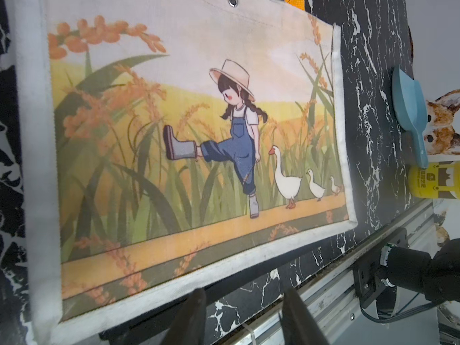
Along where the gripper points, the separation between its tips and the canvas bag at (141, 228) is 0.062m.
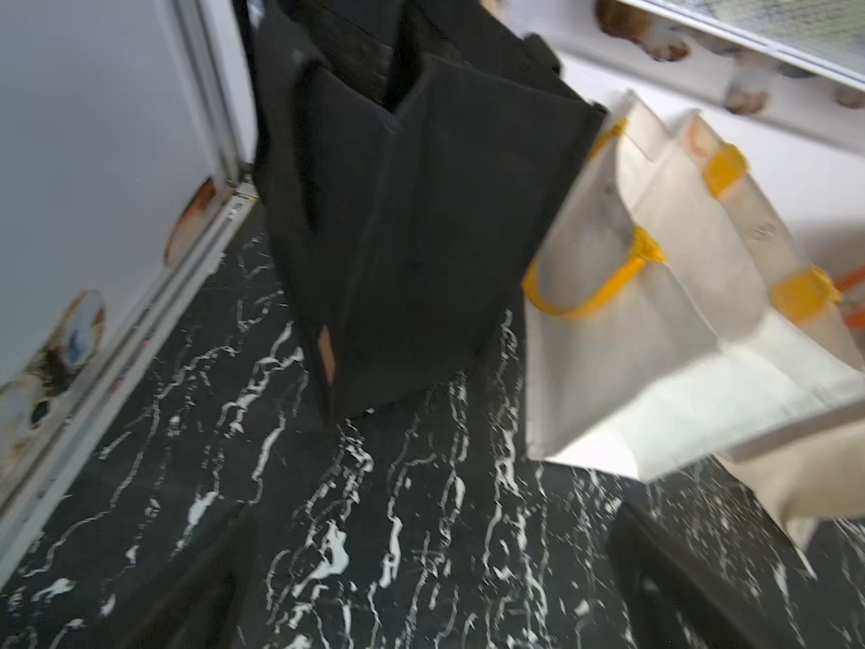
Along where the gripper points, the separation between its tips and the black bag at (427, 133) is 0.188m.
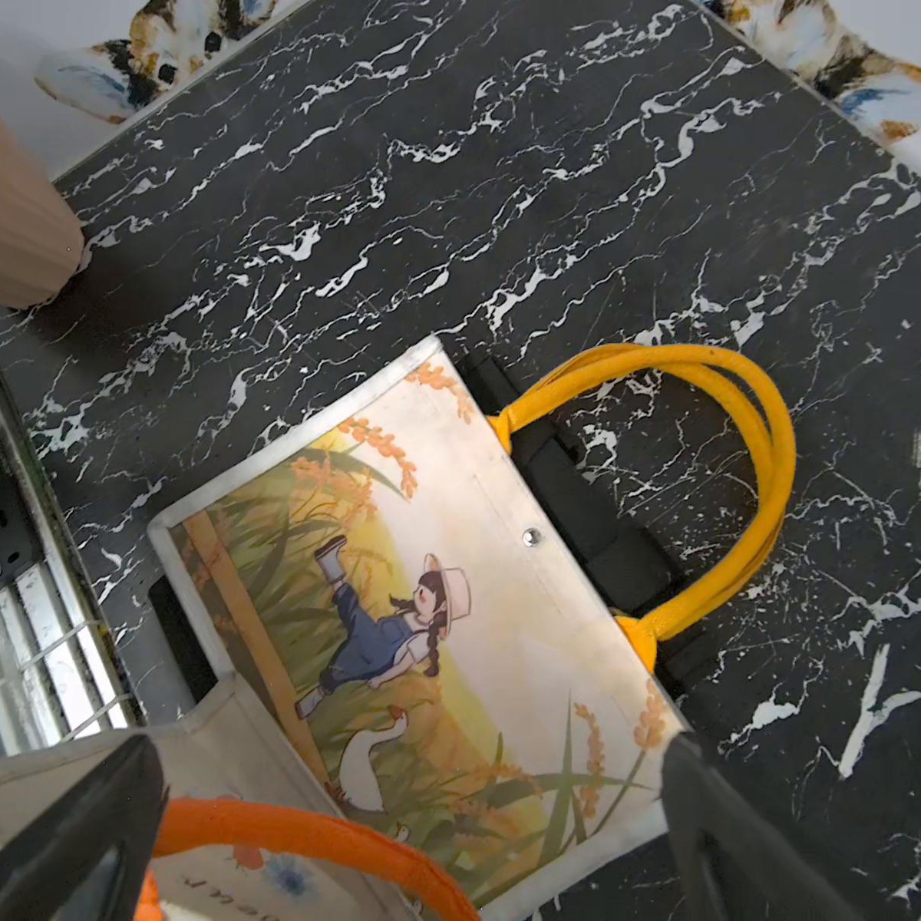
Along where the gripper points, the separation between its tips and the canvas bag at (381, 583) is 0.223m.
